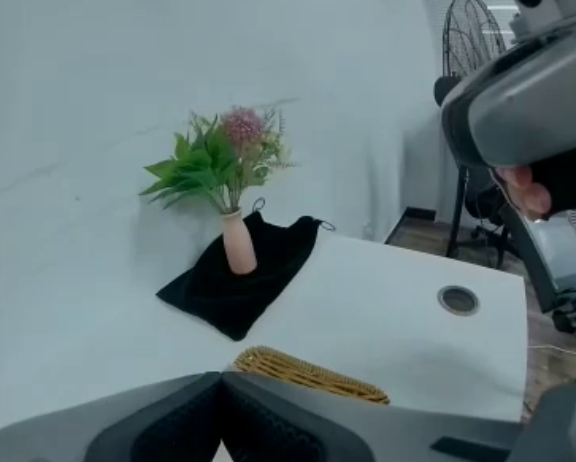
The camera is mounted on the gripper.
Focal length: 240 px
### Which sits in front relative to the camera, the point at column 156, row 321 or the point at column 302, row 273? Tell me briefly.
The point at column 156, row 321.

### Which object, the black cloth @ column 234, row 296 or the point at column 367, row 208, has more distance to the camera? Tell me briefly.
The point at column 367, row 208, I'd say.

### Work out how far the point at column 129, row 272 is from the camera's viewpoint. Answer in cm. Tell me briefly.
Approximately 38.0 centimeters.

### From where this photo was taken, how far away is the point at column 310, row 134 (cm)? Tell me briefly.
Approximately 81.6 centimeters.

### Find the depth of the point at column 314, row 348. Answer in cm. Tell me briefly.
30.6 centimeters, roughly.

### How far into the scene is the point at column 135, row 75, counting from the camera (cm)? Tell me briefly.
Roughly 34.1 centimeters.

